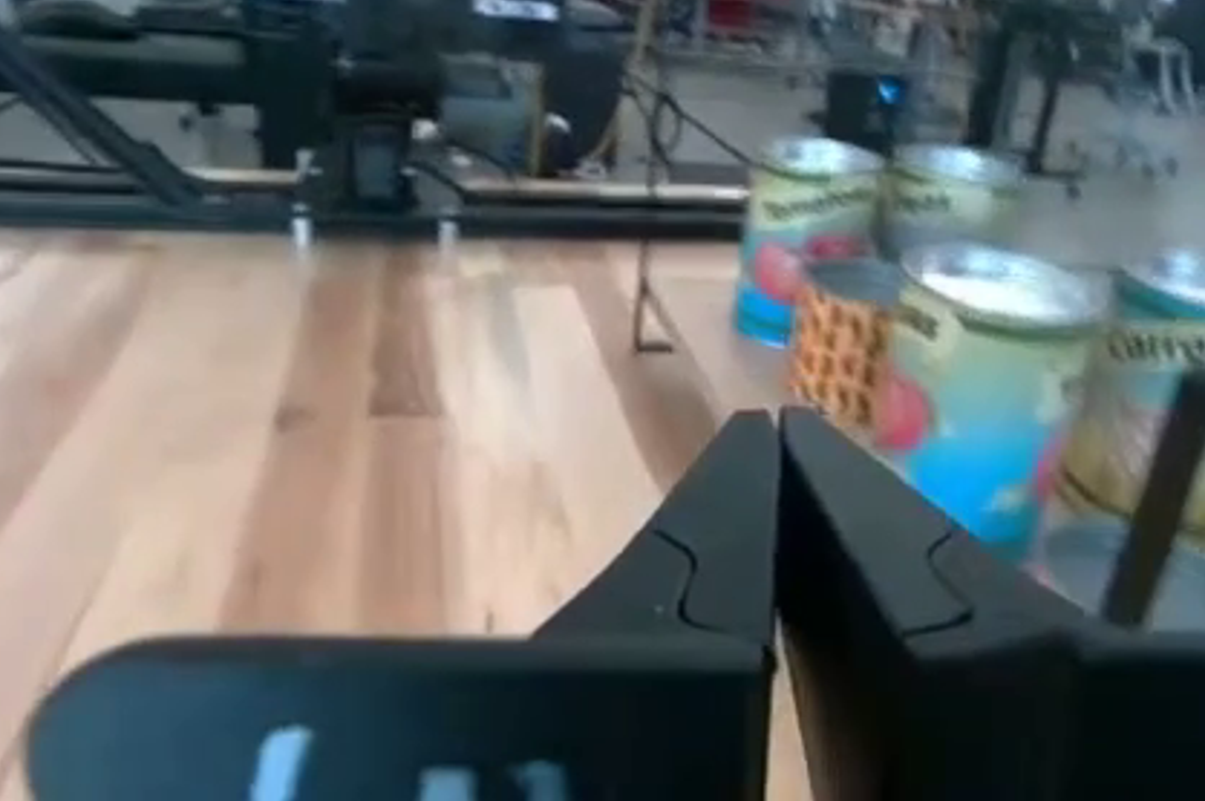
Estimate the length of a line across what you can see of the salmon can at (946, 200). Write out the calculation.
True size ~ 6.9 cm
Endpoints: (883, 200), (1016, 200)
Size in the image = 1016 - 883 = 133 px
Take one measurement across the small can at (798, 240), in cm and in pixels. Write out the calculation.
True size ~ 6.3 cm
Endpoints: (745, 232), (865, 252)
Size in the image = sqrt((865 - 745)**2 + (252 - 232)**2) = 122 px
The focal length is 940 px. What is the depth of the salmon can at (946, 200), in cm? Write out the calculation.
Distance from the camera = focal length * true size / size in the image = 940 * 6.9 / 133 = 48.8 cm
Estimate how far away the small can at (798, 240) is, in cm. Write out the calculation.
Distance from the camera = focal length * true size / size in the image = 940 * 6.3 / 122 = 48.5 cm
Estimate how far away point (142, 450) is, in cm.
42.5
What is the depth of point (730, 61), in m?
4.827
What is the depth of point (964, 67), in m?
4.593
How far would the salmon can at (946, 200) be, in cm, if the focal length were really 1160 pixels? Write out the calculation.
Distance from the camera = focal length * true size / size in the image = 1160 * 6.9 / 133 = 60.2 cm
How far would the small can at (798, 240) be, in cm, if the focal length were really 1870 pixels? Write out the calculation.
Distance from the camera = focal length * true size / size in the image = 1870 * 6.3 / 122 = 96.6 cm
